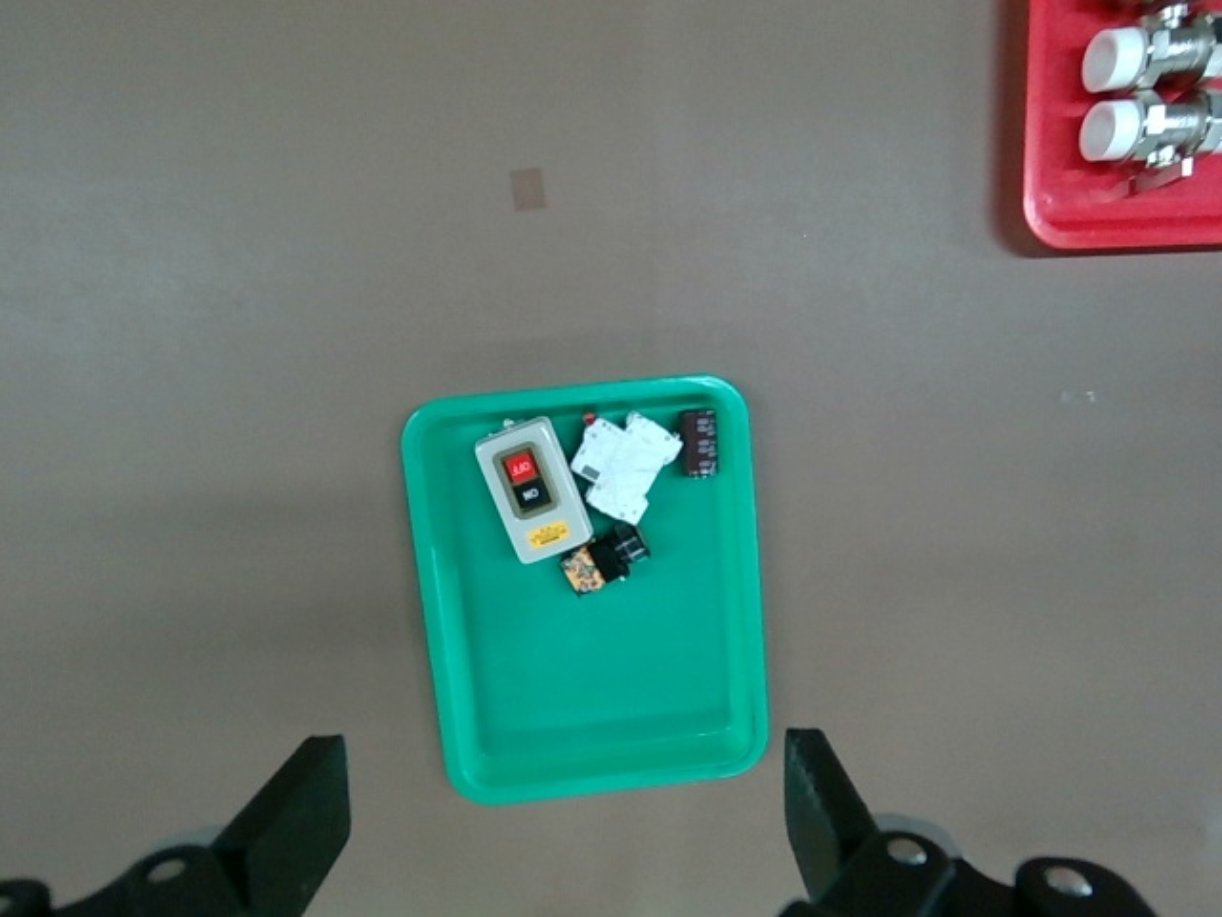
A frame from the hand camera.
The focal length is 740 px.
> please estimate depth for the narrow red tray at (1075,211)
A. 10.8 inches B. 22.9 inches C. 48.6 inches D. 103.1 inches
B
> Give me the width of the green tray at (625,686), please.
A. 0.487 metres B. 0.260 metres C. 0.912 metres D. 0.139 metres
B
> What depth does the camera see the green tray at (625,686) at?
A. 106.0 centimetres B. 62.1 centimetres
B
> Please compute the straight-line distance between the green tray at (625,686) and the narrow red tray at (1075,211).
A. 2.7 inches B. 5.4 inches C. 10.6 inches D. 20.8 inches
D
